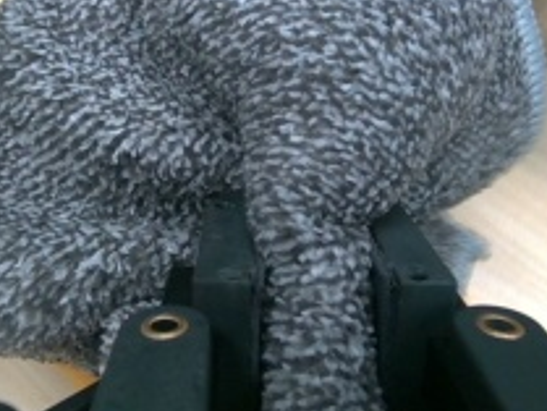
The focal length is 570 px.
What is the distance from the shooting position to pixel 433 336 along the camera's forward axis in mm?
74

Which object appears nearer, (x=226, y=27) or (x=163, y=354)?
(x=163, y=354)

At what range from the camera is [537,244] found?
0.28 meters

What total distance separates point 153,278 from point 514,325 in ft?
0.17

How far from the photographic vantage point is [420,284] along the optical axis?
0.240 ft

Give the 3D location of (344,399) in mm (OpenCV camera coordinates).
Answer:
(9, 25, 73)

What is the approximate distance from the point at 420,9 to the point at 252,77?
2.7cm

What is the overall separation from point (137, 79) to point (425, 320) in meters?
0.06

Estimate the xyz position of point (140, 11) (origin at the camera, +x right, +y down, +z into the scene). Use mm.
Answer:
(-22, -31, 91)

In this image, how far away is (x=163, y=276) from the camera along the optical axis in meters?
0.09

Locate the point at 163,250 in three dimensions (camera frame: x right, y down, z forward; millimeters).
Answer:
(-17, 7, 89)

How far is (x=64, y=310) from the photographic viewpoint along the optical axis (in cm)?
8.6

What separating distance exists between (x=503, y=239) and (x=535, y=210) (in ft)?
0.09

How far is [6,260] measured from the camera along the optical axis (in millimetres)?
85

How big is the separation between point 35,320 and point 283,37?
5.7 centimetres

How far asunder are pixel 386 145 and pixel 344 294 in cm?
2.2

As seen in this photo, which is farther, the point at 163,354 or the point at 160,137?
the point at 160,137

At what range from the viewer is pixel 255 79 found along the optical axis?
84 millimetres

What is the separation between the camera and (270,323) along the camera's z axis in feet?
0.26

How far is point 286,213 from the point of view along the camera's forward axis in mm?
82
